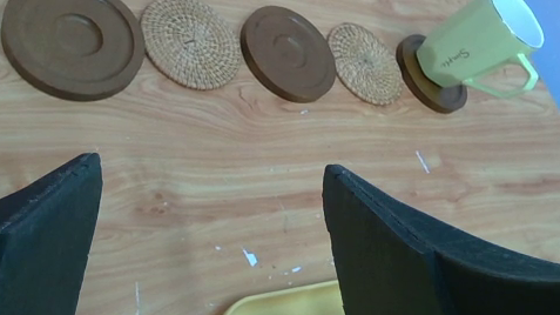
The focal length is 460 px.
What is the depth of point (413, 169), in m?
0.482
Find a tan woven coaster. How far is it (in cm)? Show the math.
Pixel: (190, 42)
Edge pixels: (149, 6), (230, 80)
Apparent size = √((230 - 149)² + (80 - 6)²) = 110 px
True size ≈ 9.7 cm
Distance from the camera = focal length × true size / apparent size = 460 × 9.7 / 110 = 40.6 cm
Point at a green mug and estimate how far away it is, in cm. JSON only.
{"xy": [493, 32], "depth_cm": 47.3}
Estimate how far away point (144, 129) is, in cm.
35.8
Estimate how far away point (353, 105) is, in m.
0.486
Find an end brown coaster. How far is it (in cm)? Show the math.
Pixel: (444, 99)
Edge pixels: (400, 42), (455, 110)
Apparent size = √((455 - 400)² + (110 - 42)²) = 87 px
True size ≈ 10.5 cm
Distance from the camera = focal length × true size / apparent size = 460 × 10.5 / 87 = 55.5 cm
